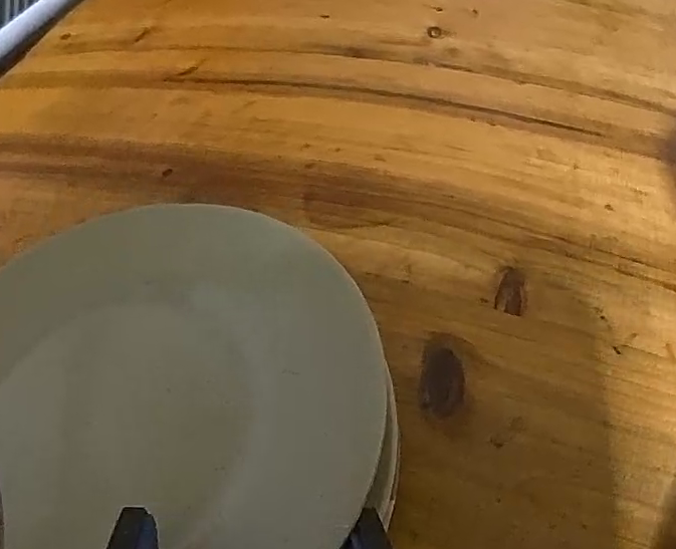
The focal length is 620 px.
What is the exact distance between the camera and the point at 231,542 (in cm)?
11.7

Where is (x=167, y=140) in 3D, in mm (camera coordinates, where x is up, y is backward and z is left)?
(63, -270, 76)

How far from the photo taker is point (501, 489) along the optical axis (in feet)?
0.499

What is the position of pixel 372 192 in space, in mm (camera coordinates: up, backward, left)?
(31, -228, -13)

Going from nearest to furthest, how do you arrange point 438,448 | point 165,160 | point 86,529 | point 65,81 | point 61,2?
1. point 86,529
2. point 438,448
3. point 165,160
4. point 65,81
5. point 61,2

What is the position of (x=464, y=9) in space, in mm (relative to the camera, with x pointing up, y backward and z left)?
(147, -315, -73)

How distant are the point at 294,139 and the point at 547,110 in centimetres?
10.9

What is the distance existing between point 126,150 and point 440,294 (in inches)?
6.40

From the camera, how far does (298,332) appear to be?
0.146m

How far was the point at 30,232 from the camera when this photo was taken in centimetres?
24.5

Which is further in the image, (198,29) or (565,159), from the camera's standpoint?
(198,29)

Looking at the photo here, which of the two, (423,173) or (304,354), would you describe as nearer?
(304,354)

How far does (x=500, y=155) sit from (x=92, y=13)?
31.9 centimetres

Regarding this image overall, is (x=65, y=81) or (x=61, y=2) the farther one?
(x=61, y=2)

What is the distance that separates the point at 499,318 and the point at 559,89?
13.2cm

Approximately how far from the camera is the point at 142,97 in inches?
11.78

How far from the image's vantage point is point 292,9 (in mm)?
339

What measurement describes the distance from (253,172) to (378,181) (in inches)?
2.00

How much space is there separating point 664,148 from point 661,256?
6.3 cm

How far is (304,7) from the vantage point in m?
0.338

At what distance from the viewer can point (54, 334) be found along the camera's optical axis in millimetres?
171

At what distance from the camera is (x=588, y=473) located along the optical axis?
0.497 ft

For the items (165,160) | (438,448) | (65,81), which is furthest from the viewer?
(65,81)
